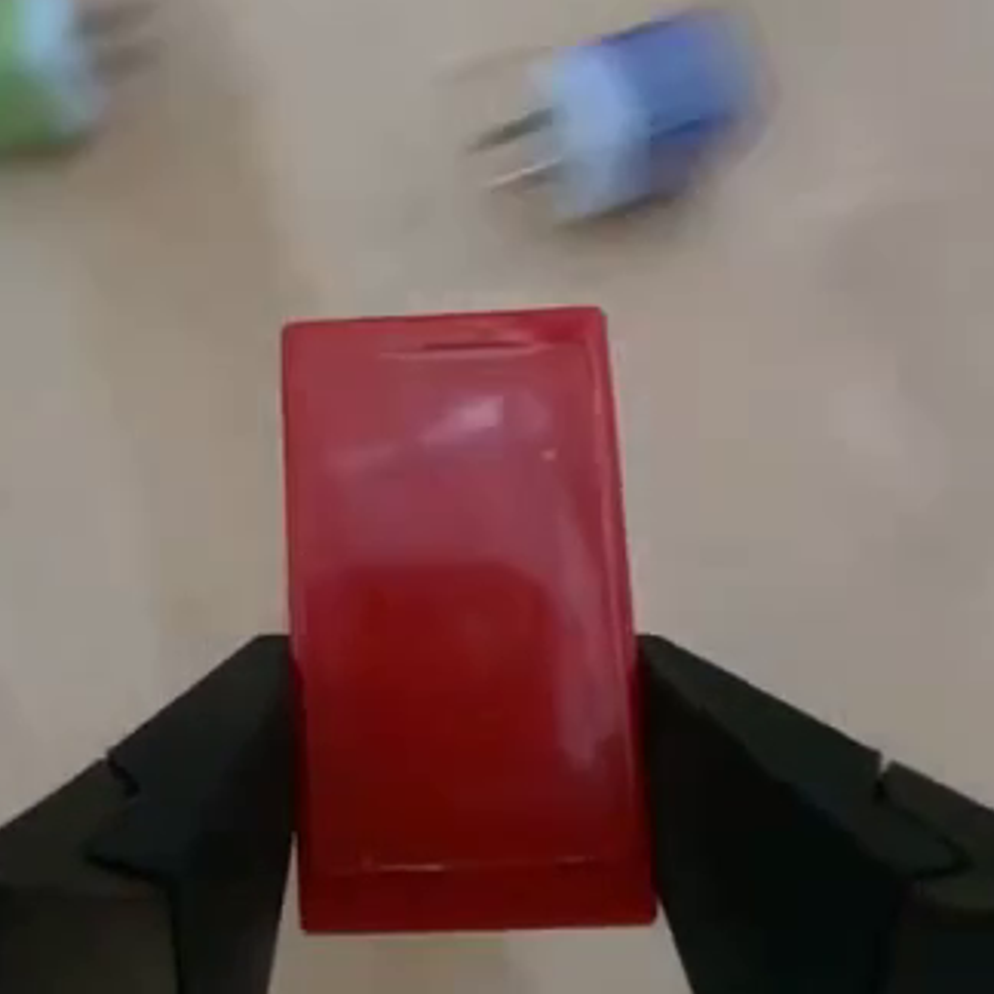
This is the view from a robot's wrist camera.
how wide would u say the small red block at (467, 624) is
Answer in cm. 3.4
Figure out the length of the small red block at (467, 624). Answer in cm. 6.3
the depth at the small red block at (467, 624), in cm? 9.9
